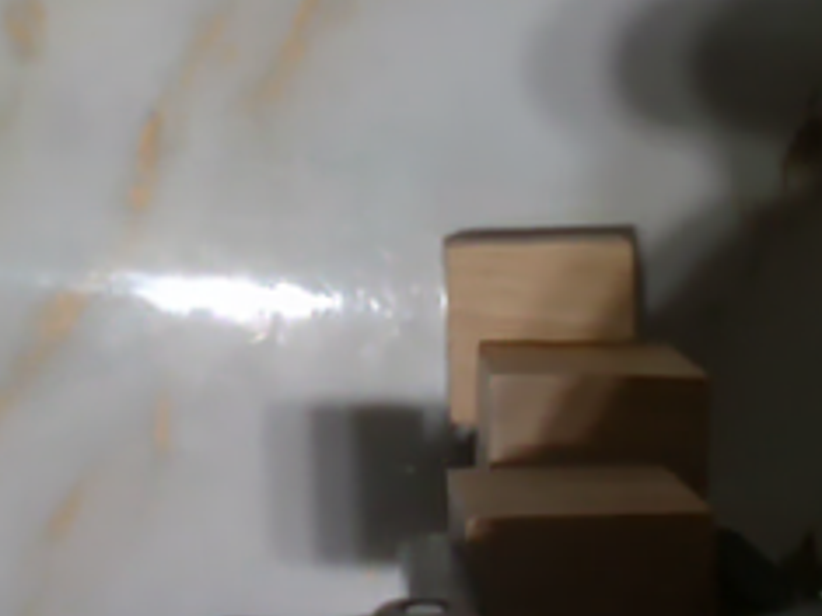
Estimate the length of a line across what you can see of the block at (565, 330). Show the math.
Real size ≈ 2.9 cm
Edges: (449, 330), (634, 330)
Size in the image = 634 − 449 = 185 px
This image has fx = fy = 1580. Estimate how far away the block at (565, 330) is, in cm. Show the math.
Distance = focal length × real size / size in the image = 1580 × 2.9 / 185 = 24.8 cm
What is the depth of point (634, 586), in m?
0.170
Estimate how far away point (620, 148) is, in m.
0.281
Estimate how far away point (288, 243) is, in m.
0.286
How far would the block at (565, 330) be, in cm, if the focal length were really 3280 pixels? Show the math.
Distance = focal length × real size / size in the image = 3280 × 2.9 / 185 = 51.4 cm
